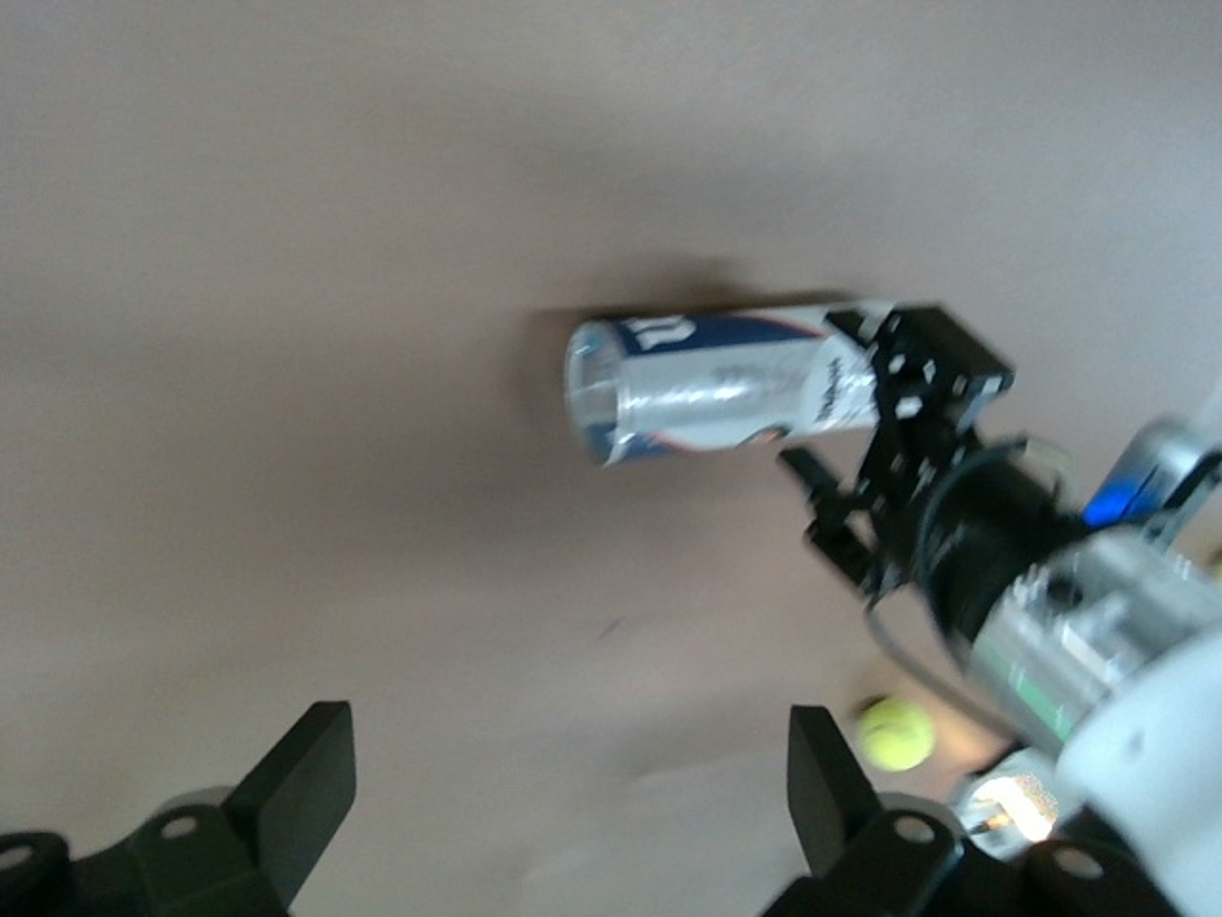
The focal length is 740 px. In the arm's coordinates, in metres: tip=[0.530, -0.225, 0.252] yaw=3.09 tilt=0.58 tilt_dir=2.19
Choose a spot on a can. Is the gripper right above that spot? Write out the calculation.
Can: at (673, 383)
Going straight down, the gripper lands at: (398, 353)
Gap right in the image ≈ 0.120 m
Gap up in the image ≈ -0.013 m
Image right, in the arm's axes = (cos(yaw), sin(yaw)) = (cos(3.09), sin(3.09)) = (-0.999, 0.052)
Image up, in the arm's axes = (-sin(yaw), cos(yaw)) = (-0.052, -0.999)
Move = gap right × image right + gap up × image up = 0.120 × (-0.999, 0.052) + (-0.013) × (-0.052, -0.999) = (-0.119, 0.019) m
New position = tip + move = (0.530, -0.225) + (-0.119, 0.019) = (0.411, -0.206) m
Length of the move = √((-0.119)² + 0.019²) = 0.121 m
Lined up (within 0.02 m)? 0.121 ≥ 0.02, so no
